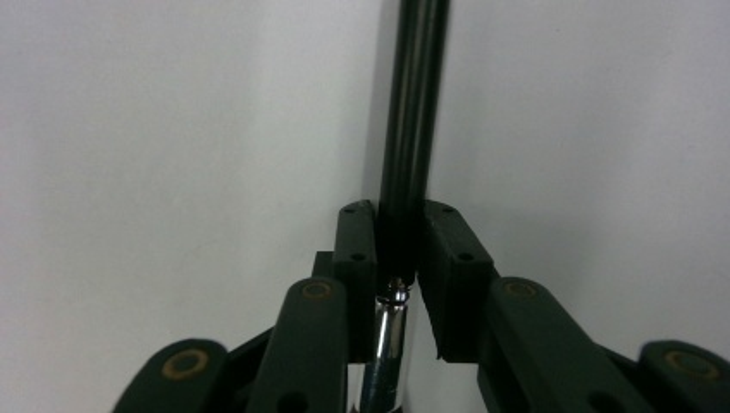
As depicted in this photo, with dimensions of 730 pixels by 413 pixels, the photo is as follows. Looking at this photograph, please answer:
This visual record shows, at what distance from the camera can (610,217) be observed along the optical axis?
10.7 cm

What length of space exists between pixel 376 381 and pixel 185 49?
0.316 feet

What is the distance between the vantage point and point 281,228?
107 millimetres

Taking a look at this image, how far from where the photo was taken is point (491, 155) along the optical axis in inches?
4.03

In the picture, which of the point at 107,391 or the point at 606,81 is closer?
the point at 606,81

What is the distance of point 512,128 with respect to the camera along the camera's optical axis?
0.100 metres

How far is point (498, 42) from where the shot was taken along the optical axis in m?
0.095

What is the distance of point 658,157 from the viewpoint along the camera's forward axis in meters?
0.103

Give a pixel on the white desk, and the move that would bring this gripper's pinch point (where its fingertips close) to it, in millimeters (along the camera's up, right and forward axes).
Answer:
(173, 129), offset (28, -61, -14)

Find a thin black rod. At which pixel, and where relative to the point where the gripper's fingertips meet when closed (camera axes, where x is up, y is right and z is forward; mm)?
[415,110], offset (28, 1, -34)

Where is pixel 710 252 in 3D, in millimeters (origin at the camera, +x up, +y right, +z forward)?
(-14, 103, 110)

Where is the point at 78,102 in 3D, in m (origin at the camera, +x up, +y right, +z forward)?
(0.028, -0.076, 0.098)

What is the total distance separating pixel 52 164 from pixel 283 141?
0.211ft

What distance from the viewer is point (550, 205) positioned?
10.6 cm

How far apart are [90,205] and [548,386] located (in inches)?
4.68

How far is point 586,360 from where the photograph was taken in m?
0.050

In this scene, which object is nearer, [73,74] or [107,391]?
[73,74]

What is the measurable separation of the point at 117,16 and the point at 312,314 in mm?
90
